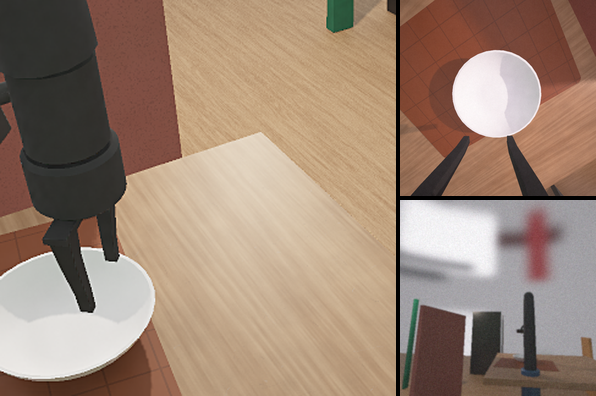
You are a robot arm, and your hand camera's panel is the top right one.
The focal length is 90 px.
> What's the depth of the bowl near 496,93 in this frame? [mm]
Depth: 177 mm.
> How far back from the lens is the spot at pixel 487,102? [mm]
It's about 180 mm away.
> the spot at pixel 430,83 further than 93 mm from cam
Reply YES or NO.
YES
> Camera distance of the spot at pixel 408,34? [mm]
Somewhere near 154 mm.
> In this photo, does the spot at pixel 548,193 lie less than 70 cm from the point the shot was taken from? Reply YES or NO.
NO
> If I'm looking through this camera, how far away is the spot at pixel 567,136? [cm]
The spot at pixel 567,136 sits about 21.0 cm away.
